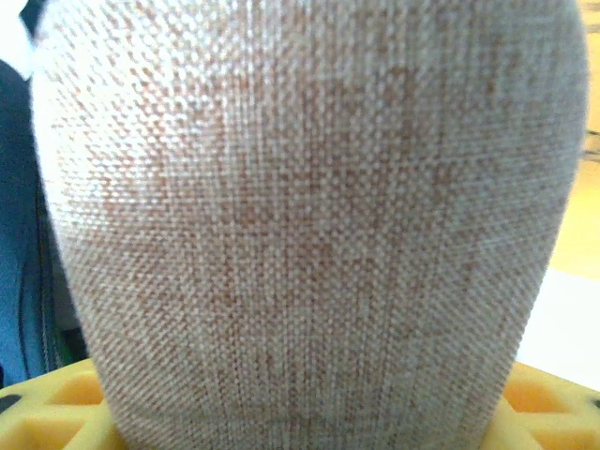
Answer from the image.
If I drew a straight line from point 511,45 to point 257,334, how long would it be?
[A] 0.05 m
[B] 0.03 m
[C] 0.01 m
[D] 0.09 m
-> A
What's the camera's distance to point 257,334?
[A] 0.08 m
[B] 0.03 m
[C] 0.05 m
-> C
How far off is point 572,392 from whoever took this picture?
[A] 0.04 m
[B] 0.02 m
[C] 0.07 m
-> C
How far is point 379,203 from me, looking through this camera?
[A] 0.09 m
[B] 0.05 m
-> B
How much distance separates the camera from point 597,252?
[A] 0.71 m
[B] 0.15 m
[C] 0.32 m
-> B
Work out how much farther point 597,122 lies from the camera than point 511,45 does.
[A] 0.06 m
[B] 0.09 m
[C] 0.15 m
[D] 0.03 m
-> B
